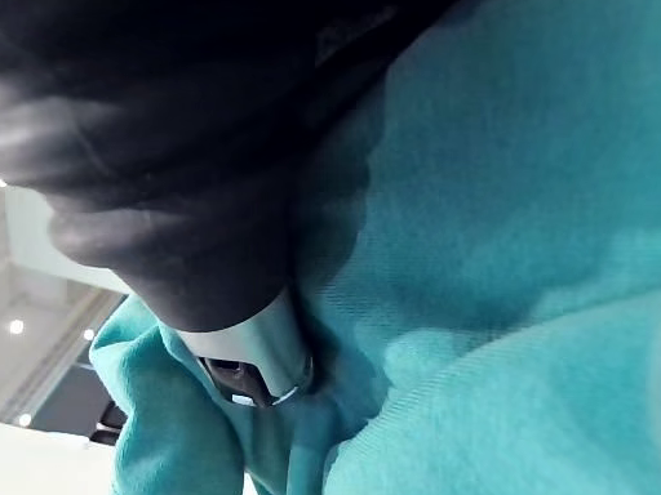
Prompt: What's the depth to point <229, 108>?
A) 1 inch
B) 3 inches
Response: B

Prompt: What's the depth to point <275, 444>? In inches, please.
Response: 4 inches

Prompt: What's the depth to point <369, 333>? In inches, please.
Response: 3 inches

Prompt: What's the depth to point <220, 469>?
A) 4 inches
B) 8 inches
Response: A

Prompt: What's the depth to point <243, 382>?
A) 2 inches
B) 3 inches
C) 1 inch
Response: B

